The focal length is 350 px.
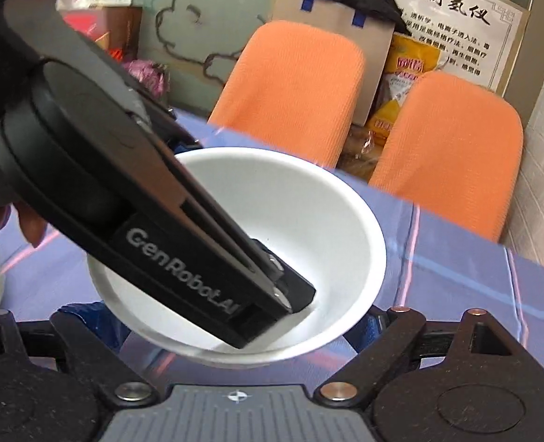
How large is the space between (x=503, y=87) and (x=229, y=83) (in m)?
0.981

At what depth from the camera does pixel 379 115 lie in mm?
1118

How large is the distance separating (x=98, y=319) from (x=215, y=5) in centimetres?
158.4

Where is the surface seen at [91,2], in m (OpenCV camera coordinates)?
(-0.984, -1.220, 1.488)

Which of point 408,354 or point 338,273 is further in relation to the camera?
point 338,273

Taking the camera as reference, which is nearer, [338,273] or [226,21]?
[338,273]

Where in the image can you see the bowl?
[323,217]

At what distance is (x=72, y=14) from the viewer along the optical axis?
423 millimetres

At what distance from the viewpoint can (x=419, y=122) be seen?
2.591 ft

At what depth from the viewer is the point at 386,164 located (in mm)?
832

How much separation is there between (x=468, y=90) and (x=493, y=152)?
165 mm

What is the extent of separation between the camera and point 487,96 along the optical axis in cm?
72.8

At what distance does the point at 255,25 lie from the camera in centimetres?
130.7

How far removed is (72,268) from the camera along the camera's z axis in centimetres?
25.2

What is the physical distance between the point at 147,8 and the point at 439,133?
1487mm

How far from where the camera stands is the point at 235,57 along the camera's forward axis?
1.417 metres

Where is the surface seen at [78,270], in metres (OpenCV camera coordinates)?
(-0.156, 0.042, 0.252)

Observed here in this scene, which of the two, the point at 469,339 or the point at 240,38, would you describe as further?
the point at 240,38
